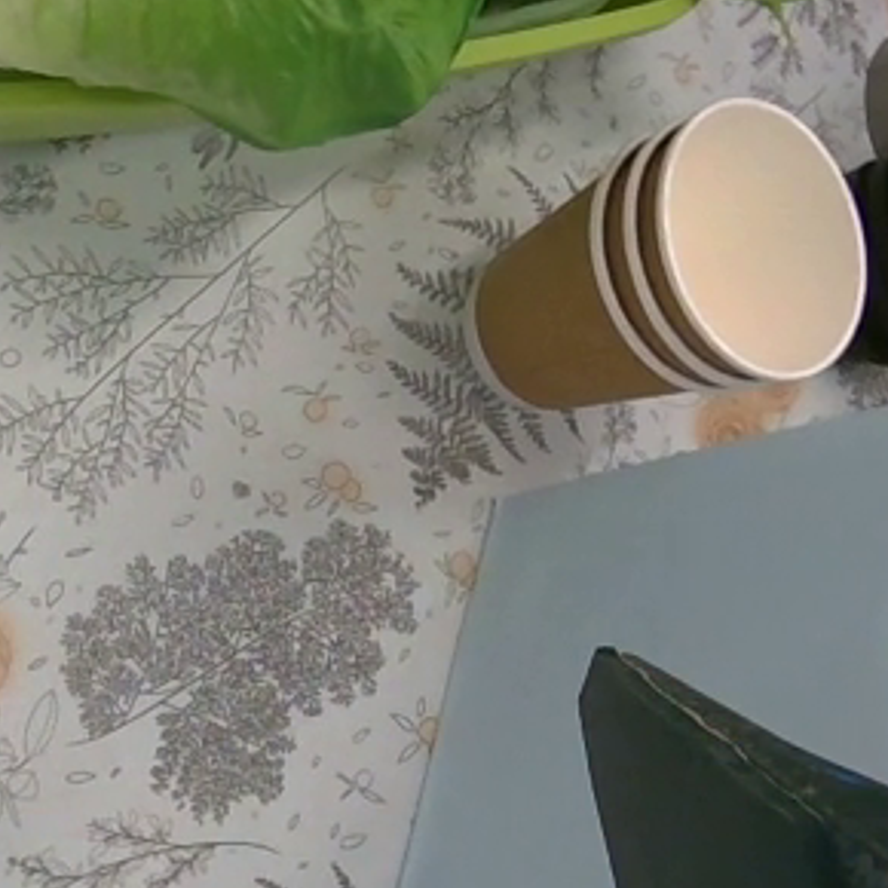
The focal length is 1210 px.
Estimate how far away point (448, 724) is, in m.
0.426
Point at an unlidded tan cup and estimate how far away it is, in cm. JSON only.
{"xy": [708, 267], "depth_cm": 35.0}
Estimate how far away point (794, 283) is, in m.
0.369
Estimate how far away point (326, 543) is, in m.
0.416
